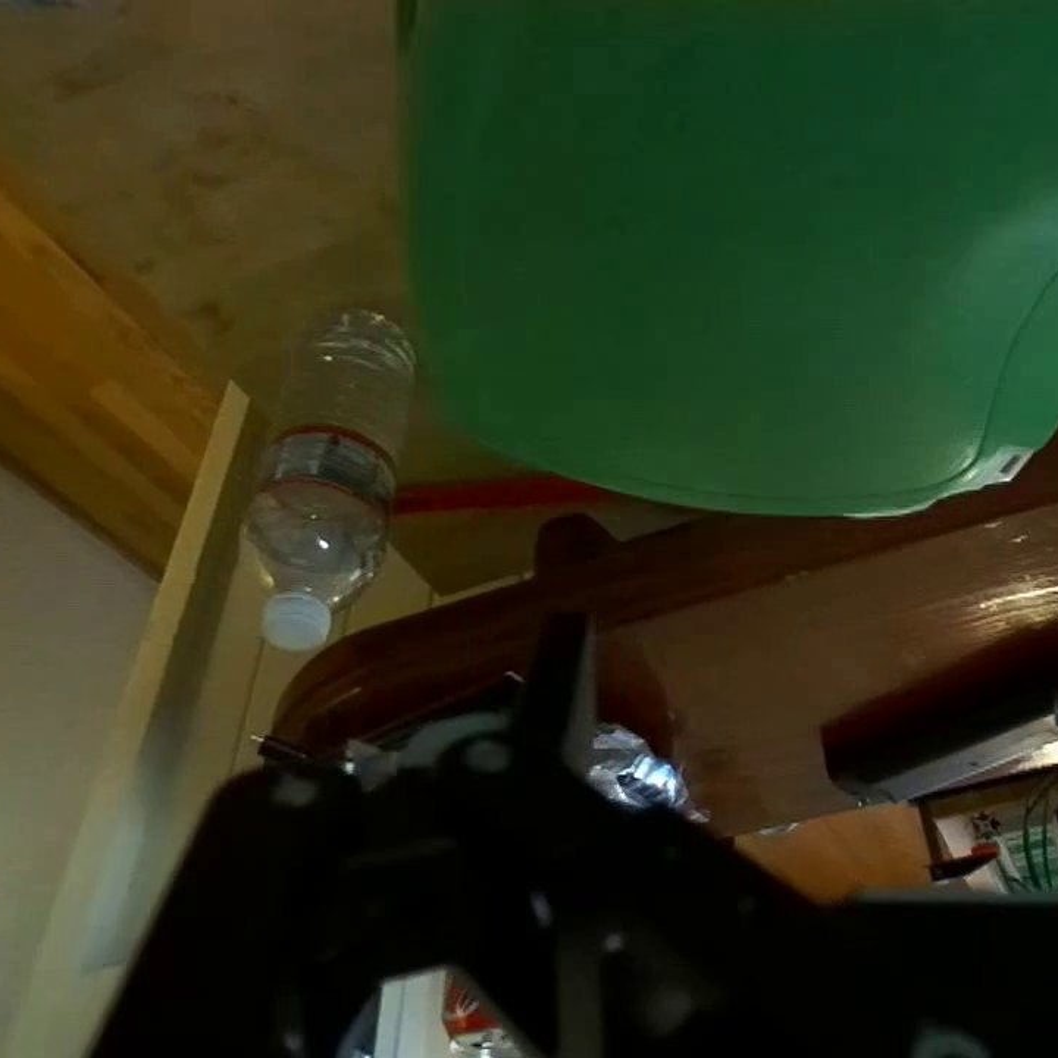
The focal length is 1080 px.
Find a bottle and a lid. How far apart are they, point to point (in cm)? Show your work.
Bottle: pixel (318, 516), depth ≈ 48.4 cm
Lid: pixel (297, 619), depth ≈ 46.9 cm
Offset in the image plane ≈ 4.5 cm
Depth offset = 48.4 − 46.9 = 1.5 cm
Total distance = √(offset in the image plane² + depth offset²) = √(4.5² + 1.5²) = 4.7 cm
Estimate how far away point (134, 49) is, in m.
0.471
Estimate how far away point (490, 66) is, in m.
0.266
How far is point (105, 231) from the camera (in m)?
0.535
